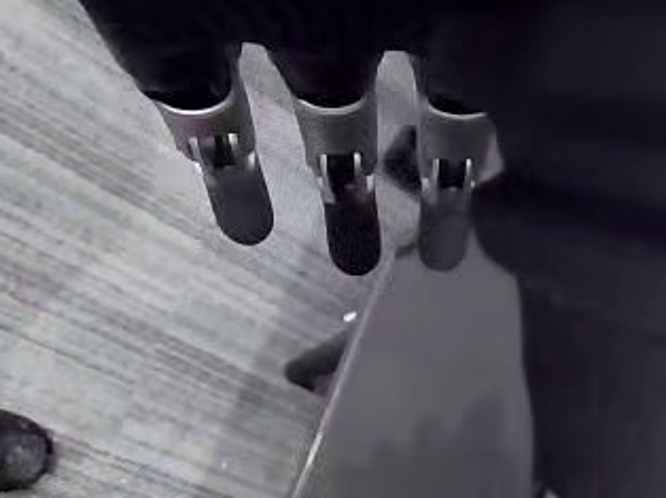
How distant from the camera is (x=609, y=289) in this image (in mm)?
58

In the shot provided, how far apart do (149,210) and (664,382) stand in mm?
617

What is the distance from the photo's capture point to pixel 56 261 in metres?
0.609

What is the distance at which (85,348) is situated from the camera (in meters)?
0.598

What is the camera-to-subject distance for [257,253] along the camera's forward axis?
66.7 cm

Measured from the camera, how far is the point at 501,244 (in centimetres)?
6.8

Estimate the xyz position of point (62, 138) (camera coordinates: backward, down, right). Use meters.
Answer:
(-0.636, -0.088, -0.225)

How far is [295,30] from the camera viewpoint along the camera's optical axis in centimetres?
8.2

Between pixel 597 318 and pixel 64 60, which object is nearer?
pixel 597 318

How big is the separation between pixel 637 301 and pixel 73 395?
1.949 feet

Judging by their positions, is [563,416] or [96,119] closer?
[563,416]

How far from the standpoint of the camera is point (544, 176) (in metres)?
0.062

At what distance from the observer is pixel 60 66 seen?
2.137 feet

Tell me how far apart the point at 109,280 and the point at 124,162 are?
110mm

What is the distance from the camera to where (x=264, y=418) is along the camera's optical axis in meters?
0.626

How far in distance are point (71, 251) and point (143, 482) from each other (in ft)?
0.682

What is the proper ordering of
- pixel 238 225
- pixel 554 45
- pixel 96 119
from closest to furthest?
pixel 554 45 → pixel 238 225 → pixel 96 119

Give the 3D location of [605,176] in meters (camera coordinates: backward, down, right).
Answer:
(-0.057, -0.007, 0.025)

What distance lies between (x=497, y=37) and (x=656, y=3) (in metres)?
0.015

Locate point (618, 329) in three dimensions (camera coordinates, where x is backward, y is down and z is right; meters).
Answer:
(-0.060, 0.008, 0.028)

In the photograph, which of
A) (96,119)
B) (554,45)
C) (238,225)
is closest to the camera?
(554,45)

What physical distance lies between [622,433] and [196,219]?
0.613m

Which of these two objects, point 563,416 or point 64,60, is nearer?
point 563,416
